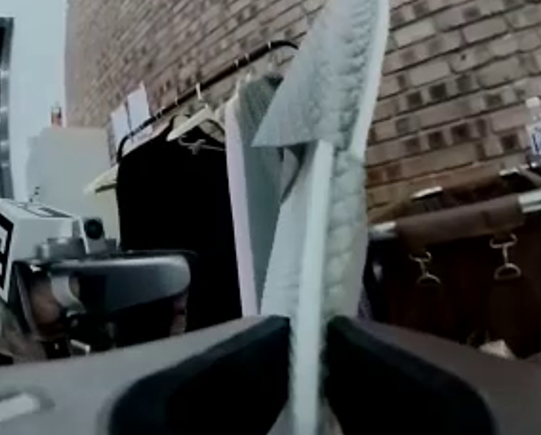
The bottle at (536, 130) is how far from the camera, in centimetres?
The camera is 45.1 centimetres from the bottle at (536, 130).

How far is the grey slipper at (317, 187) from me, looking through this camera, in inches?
The depth is 4.1 inches.

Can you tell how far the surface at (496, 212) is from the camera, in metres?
Roughly 0.269 metres.

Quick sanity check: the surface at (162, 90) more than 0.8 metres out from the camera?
Yes.

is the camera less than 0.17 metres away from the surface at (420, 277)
No.

